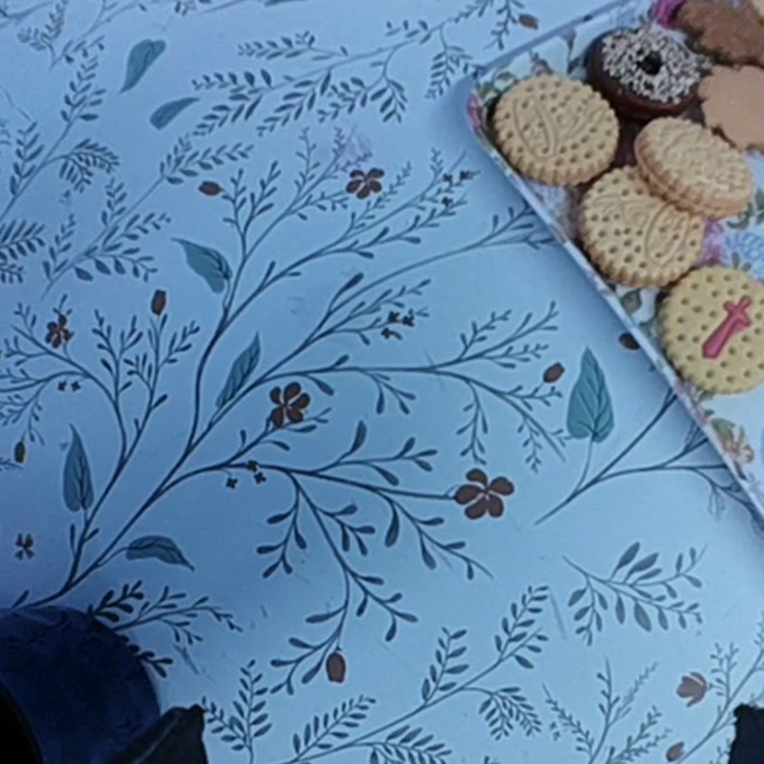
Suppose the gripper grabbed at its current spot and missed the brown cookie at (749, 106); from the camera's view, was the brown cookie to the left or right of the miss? right
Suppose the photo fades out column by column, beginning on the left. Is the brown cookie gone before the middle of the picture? no
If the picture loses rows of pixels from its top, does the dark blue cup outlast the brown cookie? yes
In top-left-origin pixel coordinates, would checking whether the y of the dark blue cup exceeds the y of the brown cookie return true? yes
